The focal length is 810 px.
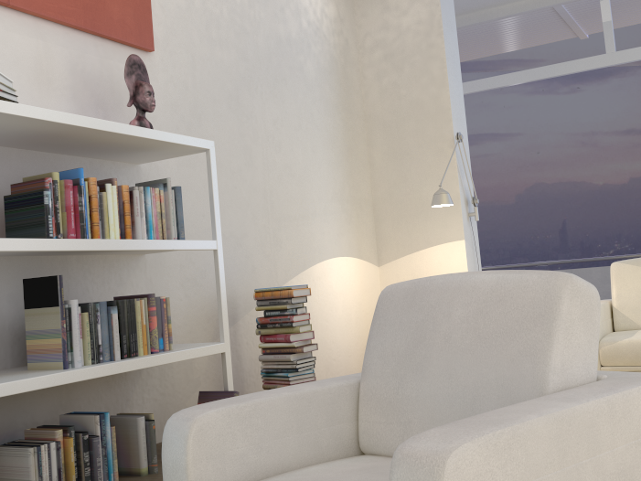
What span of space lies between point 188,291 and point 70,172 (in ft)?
4.25

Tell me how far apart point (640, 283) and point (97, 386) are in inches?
147

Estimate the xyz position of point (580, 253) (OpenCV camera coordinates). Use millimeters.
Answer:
(4161, 207, 13292)

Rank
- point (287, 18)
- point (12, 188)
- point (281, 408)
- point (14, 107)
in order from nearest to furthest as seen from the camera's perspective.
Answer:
point (281, 408)
point (14, 107)
point (12, 188)
point (287, 18)

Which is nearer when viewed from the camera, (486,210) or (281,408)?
(281,408)

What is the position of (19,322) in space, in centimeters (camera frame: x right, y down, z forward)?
(-121, 33, 320)

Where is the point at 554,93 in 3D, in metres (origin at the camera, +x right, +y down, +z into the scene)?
(3.81, -2.40, 13.40)

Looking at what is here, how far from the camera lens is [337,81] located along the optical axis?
240 inches

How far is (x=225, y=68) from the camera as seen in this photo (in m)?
4.73

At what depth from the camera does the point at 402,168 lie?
6.32m

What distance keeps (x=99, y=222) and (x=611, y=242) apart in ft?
38.5

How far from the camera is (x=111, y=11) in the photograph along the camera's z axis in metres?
3.81

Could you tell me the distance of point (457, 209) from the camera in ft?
20.1

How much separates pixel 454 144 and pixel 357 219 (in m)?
0.92

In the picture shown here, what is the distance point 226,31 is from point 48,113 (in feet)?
7.05

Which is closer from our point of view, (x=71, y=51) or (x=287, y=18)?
(x=71, y=51)

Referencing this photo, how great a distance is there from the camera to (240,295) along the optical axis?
15.2ft

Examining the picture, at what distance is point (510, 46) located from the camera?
9867 millimetres

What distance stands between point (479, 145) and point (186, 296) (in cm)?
961

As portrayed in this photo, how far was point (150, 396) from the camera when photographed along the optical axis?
3.86 meters

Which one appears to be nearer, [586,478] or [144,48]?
[586,478]

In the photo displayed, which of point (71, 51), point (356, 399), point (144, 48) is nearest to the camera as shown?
point (356, 399)

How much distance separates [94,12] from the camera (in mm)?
3708
